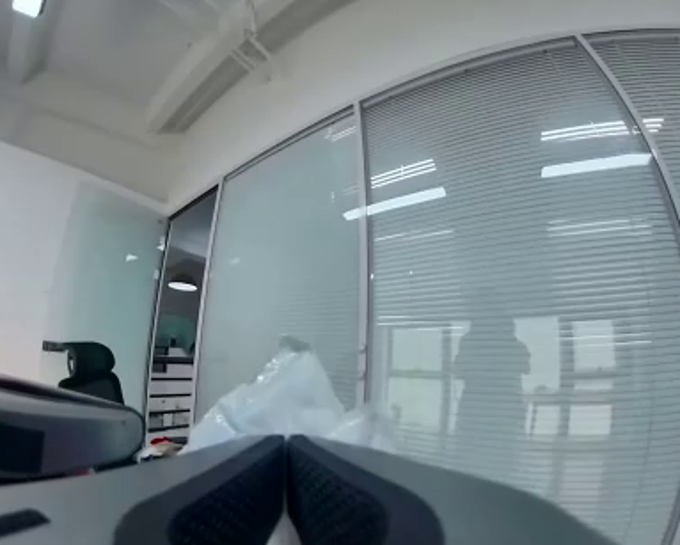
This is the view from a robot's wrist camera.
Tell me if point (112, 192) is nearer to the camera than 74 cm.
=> no
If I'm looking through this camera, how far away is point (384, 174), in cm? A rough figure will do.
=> approx. 113 cm
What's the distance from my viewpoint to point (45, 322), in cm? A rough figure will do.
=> approx. 115 cm
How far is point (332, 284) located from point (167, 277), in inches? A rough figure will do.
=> approx. 72 in
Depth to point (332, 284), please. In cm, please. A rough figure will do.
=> approx. 110 cm
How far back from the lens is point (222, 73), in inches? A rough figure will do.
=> approx. 80 in
